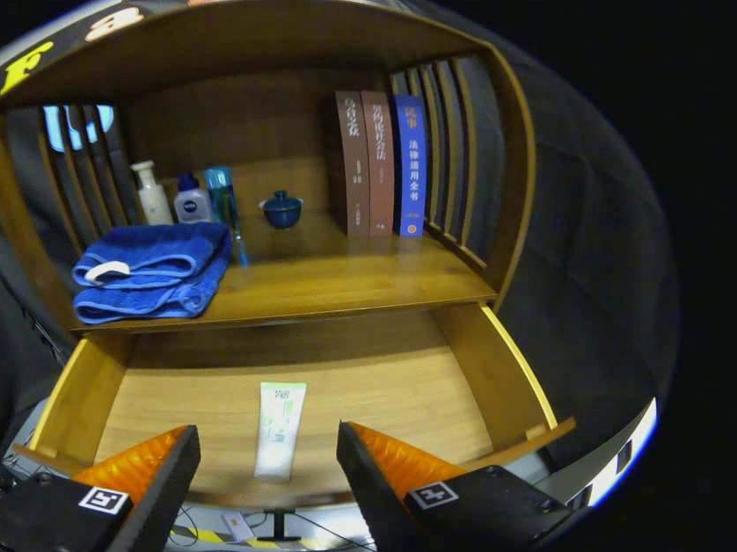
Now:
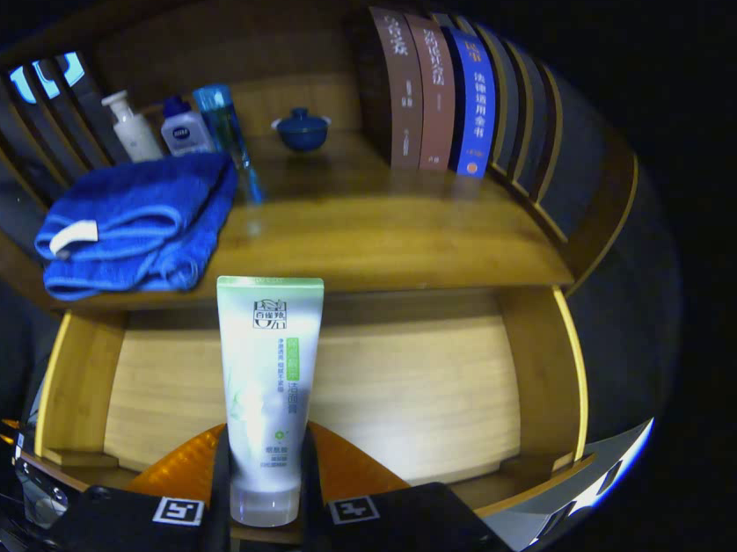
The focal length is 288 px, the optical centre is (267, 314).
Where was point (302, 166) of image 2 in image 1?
[280, 239]
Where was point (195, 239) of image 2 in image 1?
[202, 283]
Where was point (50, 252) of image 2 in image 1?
[85, 280]
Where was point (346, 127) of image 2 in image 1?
[315, 207]
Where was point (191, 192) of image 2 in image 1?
[202, 248]
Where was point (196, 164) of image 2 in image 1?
[204, 230]
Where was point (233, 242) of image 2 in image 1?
[228, 288]
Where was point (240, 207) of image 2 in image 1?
[233, 267]
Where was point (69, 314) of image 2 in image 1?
[86, 339]
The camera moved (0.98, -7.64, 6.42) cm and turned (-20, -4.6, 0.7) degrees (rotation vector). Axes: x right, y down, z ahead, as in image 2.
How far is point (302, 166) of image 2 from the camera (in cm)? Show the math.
Match in image 1: (280, 239)
Lens distortion: too large to triangulate
Estimated depth ~ 30.2 cm
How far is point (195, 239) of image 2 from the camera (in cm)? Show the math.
Match in image 1: (202, 283)
Lens distortion: too large to triangulate
Estimated depth ~ 22.3 cm
